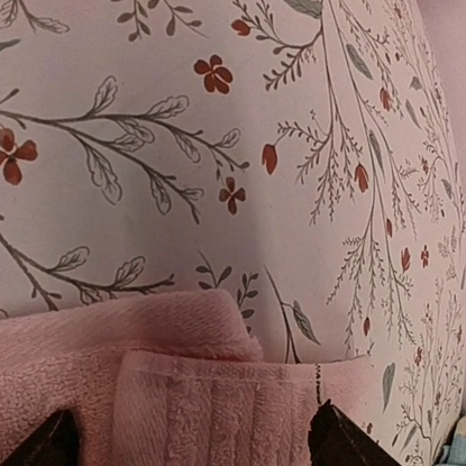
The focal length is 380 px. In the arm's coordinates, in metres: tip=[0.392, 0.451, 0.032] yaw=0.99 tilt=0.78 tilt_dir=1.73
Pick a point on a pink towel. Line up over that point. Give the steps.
Pink towel: at (165, 404)
Spot straight below the gripper: (194, 429)
Gap right in the image ≈ -0.007 m
Gap up in the image ≈ 0.007 m
Image right, in the arm's axes = (cos(yaw), sin(yaw)) = (cos(0.99), sin(0.99)) = (0.549, 0.836)
Image up, in the arm's axes = (-sin(yaw), cos(yaw)) = (-0.836, 0.549)
Move = gap right * image right + gap up * image up = -0.007 * (0.549, 0.836) + 0.007 * (-0.836, 0.549) = (-0.010, -0.002) m
Target = tip + move = (0.392, 0.451) + (-0.010, -0.002) = (0.382, 0.449) m
Distance to move = sqrt((-0.010)^2 + (-0.002)^2) = 0.010 m
Lined up already (within 0.02 m)? 0.010 < 0.02, so yes
